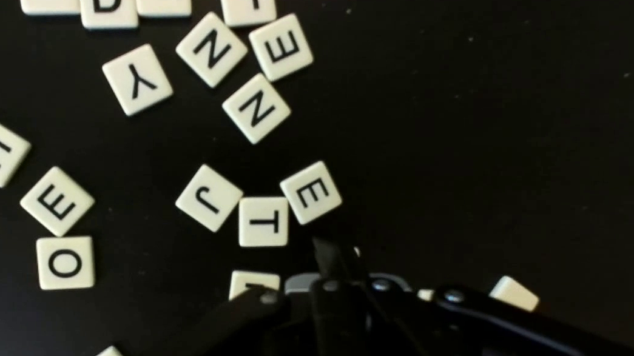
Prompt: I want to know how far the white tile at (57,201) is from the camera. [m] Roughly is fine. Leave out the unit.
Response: 0.16

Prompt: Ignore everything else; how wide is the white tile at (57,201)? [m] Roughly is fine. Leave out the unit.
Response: 0.02

